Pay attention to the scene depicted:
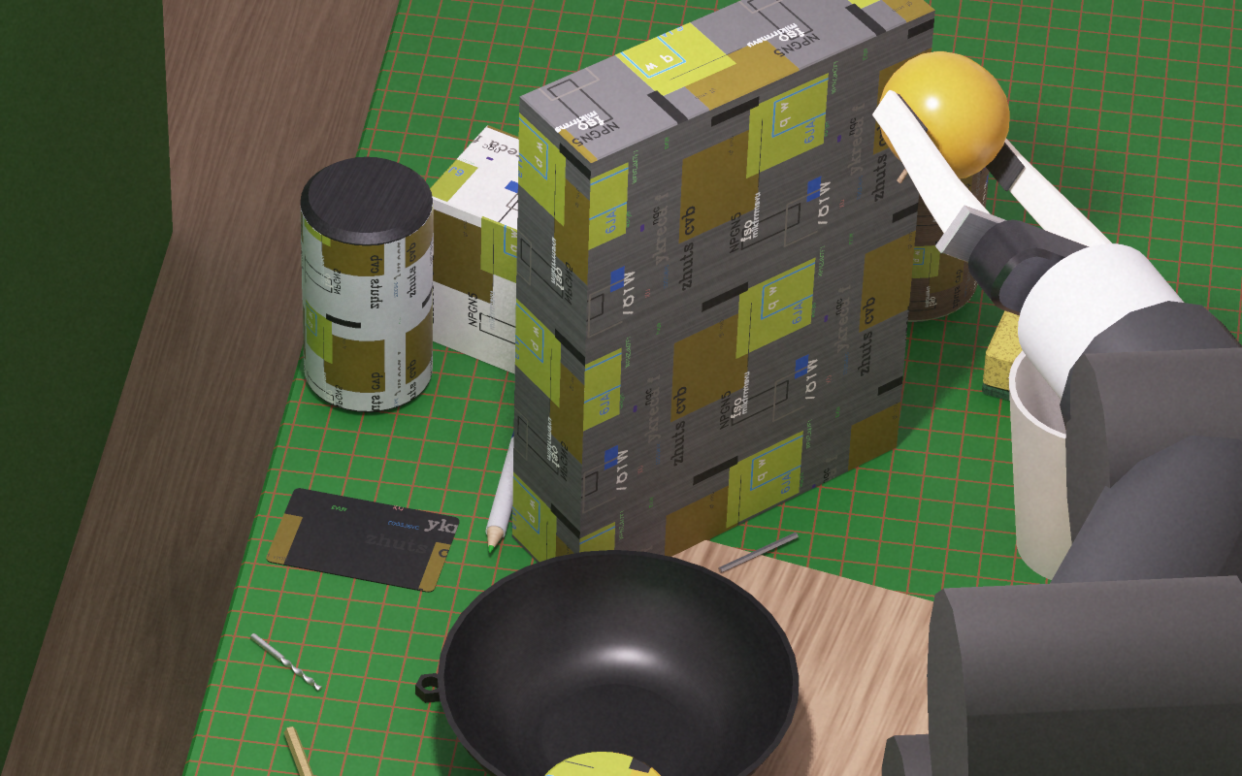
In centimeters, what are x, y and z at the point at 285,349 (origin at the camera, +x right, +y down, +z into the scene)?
(-23.3, -2.7, 351.5)

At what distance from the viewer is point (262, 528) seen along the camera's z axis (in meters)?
2.52

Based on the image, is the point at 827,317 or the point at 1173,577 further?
the point at 827,317

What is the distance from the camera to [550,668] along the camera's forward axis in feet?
8.01

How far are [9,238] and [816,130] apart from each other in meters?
0.81

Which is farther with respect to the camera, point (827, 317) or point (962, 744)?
point (827, 317)

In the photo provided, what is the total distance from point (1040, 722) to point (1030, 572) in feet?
1.98

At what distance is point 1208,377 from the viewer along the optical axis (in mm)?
2088

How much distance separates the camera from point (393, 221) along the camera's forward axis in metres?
2.51

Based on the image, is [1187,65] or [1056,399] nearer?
[1056,399]

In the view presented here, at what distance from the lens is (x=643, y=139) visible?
90.82 inches

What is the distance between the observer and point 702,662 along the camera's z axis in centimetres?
244.1

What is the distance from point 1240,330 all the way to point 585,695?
1.442 feet

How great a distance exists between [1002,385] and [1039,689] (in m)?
0.69

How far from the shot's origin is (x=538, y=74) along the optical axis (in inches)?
109.71

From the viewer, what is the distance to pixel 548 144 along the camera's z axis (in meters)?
2.32

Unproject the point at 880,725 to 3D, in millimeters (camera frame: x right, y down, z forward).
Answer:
(125, 162, 2432)
